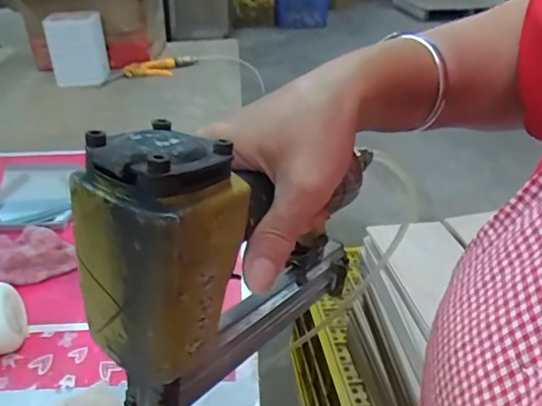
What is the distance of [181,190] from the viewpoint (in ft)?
0.592

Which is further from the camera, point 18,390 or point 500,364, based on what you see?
point 18,390

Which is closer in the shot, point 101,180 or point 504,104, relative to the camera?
point 101,180

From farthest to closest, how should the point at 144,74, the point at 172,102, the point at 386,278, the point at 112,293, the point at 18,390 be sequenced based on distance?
the point at 144,74
the point at 172,102
the point at 386,278
the point at 18,390
the point at 112,293

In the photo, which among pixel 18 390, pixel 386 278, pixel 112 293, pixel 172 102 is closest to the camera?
pixel 112 293

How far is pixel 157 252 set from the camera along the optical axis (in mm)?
178

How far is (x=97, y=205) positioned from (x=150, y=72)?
1082mm

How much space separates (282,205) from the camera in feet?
0.806

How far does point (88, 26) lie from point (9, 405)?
3.108 ft

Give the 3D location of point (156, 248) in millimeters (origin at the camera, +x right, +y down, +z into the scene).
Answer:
(-42, 17, 177)

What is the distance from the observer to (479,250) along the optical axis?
0.735 feet

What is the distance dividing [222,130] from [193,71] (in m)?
1.021

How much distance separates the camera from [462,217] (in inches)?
34.46

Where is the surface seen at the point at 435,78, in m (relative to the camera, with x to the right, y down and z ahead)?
(0.101, -0.077, 0.309)

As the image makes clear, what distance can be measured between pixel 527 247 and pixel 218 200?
11.8cm

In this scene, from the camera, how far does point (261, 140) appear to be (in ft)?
0.806

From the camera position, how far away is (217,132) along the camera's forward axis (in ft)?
0.822

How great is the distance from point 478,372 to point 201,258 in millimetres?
111

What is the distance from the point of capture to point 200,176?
186 mm

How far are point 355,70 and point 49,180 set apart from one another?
1.853 feet

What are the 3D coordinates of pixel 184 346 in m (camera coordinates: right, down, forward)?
(-0.037, 0.062, 0.210)

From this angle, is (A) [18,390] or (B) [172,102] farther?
(B) [172,102]

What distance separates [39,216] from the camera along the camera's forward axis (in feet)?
2.138
